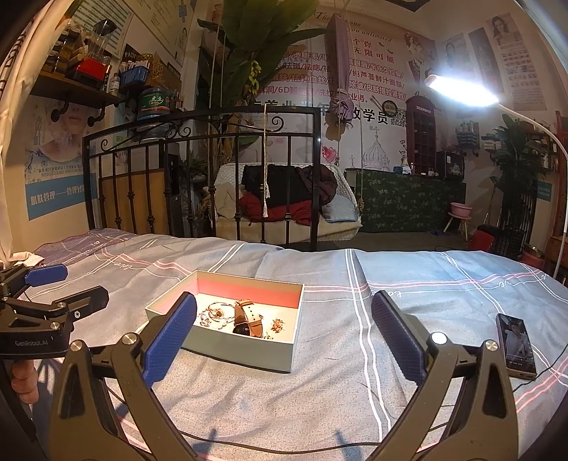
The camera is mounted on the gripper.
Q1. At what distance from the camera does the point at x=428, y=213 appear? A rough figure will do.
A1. Roughly 239 cm.

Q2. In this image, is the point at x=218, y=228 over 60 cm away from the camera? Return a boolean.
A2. True

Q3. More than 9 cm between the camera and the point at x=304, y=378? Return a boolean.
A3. True

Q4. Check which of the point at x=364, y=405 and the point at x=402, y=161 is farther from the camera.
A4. The point at x=402, y=161.

